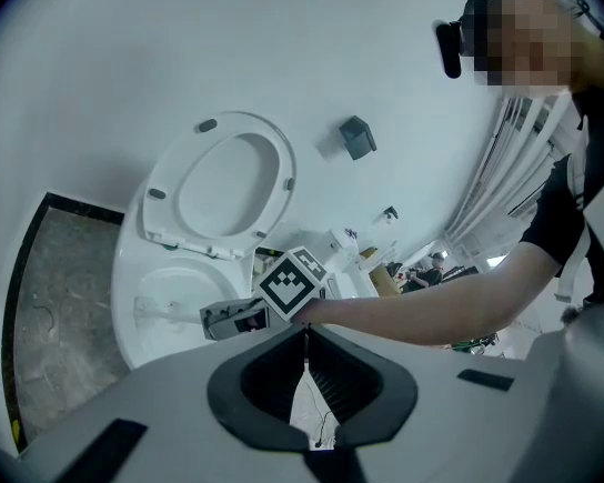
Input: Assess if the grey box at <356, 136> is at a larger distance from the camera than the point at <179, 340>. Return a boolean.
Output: true
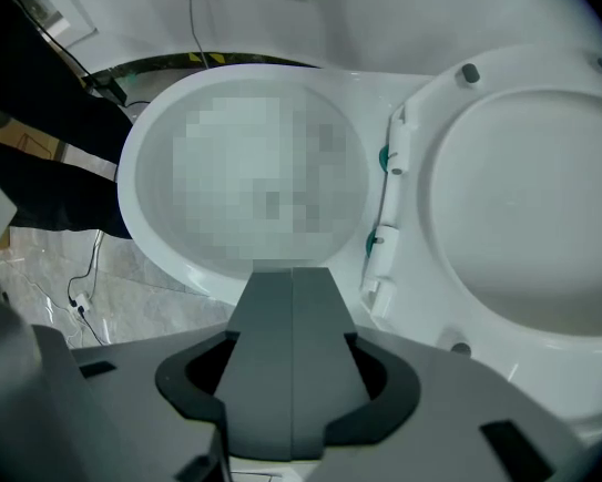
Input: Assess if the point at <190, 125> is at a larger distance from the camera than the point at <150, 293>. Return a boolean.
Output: false
